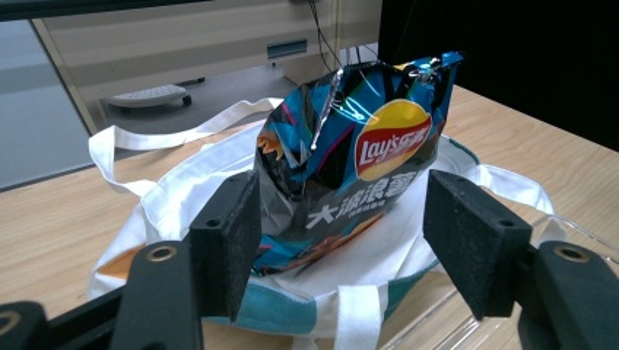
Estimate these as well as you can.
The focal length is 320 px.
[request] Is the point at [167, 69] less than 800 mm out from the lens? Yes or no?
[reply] No
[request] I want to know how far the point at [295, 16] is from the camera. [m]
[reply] 1.429 m
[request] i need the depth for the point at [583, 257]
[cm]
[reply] 6.1 cm
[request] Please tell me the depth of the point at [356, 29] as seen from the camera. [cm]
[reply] 164.3 cm
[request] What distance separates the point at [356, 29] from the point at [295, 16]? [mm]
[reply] 378 mm
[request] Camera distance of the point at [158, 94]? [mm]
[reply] 1675 mm
